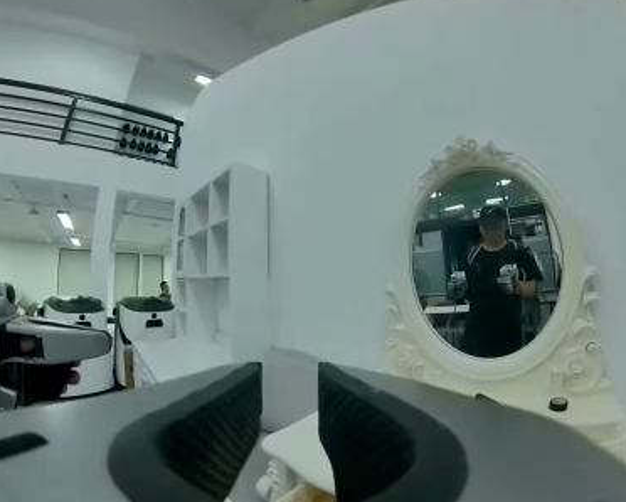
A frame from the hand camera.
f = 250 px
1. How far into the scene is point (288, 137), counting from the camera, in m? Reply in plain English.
I'd say 1.36 m.
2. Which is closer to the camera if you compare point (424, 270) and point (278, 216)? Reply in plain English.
That would be point (424, 270).
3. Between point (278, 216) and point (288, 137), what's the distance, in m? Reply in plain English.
That's roughly 0.46 m.
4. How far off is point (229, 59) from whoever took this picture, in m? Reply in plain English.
Looks like 3.65 m.
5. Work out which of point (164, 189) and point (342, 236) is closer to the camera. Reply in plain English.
Point (342, 236) is closer.
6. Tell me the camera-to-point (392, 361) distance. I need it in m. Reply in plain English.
0.81 m, roughly.
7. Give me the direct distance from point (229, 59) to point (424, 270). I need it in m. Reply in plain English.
approx 4.81 m
